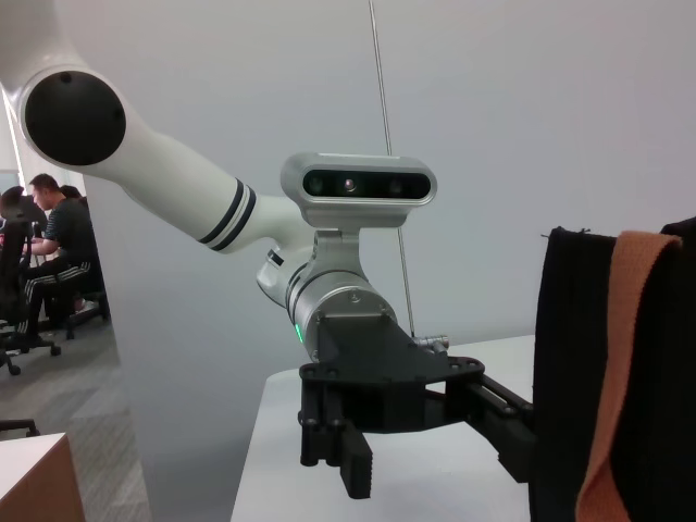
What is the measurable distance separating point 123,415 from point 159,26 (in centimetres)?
223.6

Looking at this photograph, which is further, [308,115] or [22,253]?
[22,253]

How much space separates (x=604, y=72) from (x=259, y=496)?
2.088 feet

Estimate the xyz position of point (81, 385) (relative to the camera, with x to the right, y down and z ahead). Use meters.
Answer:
(-1.308, 0.586, 3.168)

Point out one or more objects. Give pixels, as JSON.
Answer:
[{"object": "bag", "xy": [564, 381]}]

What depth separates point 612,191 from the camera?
0.838m

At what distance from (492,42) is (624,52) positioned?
0.164 metres

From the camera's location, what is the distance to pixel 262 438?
612mm

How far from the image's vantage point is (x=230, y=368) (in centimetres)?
86.0

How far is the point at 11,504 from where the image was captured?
3.509 ft

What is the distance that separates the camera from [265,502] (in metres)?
0.495

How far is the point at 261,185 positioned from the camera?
81.8cm

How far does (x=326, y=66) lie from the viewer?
2.612ft

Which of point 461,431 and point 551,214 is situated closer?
point 461,431

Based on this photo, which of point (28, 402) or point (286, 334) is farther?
point (28, 402)

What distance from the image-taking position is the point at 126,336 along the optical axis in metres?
0.849

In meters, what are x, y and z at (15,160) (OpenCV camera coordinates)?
(-2.469, -0.745, 4.835)

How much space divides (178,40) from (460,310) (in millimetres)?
479
